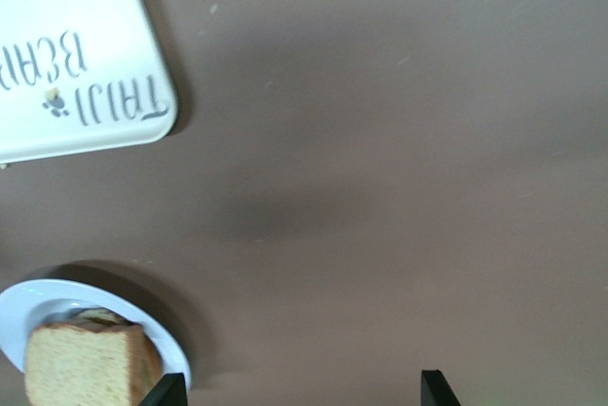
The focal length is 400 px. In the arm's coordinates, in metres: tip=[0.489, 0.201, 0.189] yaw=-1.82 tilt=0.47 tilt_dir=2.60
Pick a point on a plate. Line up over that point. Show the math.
Plate: at (31, 303)
Where the gripper would land: (349, 179)
Offset right in the image ≈ -0.325 m
Offset up in the image ≈ -0.142 m
Image right, in the arm's axes = (cos(yaw), sin(yaw)) = (cos(-1.82), sin(-1.82)) = (-0.247, -0.969)
Image up, in the arm's axes = (-sin(yaw), cos(yaw)) = (0.969, -0.247)
Move = offset right × image right + offset up × image up = -0.325 × (-0.247, -0.969) + (-0.142) × (0.969, -0.247) = (-0.057, 0.350) m
Goal = tip + move = (0.489, 0.201) + (-0.057, 0.350) = (0.432, 0.551) m
Length of the move = √((-0.057)² + 0.350²) = 0.355 m
Already lined up (within 0.02 m)? 0.355 ≥ 0.02, so no
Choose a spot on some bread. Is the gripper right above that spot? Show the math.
Bread: at (93, 364)
Where the gripper would land: (349, 179)
Offset right in the image ≈ -0.255 m
Offset up in the image ≈ -0.192 m
Image right, in the arm's axes = (cos(yaw), sin(yaw)) = (cos(-1.82), sin(-1.82)) = (-0.247, -0.969)
Image up, in the arm's axes = (-sin(yaw), cos(yaw)) = (0.969, -0.247)
Move = offset right × image right + offset up × image up = -0.255 × (-0.247, -0.969) + (-0.192) × (0.969, -0.247) = (-0.123, 0.295) m
Goal = tip + move = (0.489, 0.201) + (-0.123, 0.295) = (0.366, 0.496) m
Length of the move = √((-0.123)² + 0.295²) = 0.320 m
Lined up (within 0.02 m)? 0.320 ≥ 0.02, so no
